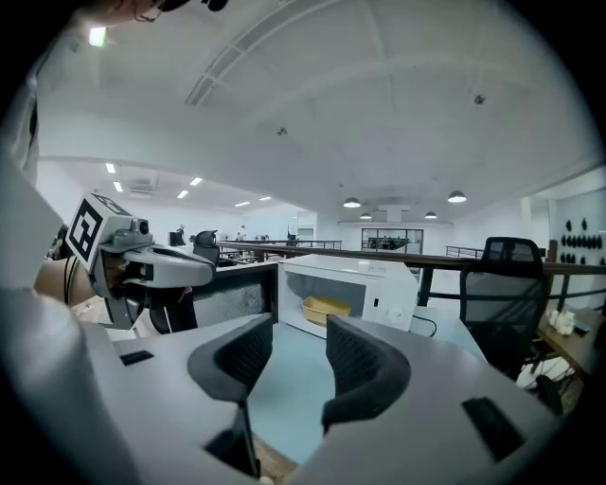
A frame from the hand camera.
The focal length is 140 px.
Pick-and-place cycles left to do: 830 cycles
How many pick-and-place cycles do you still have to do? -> I still have 830 cycles to do.
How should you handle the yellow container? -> Grip it gently by its rim and keep it level, moving slowly so that it doesn't bump anything around it.
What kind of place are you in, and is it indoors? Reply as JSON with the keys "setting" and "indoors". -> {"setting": "office", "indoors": true}
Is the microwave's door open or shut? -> The microwave's door is open.
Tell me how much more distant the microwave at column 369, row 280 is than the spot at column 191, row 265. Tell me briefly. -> About 0.21m further away.
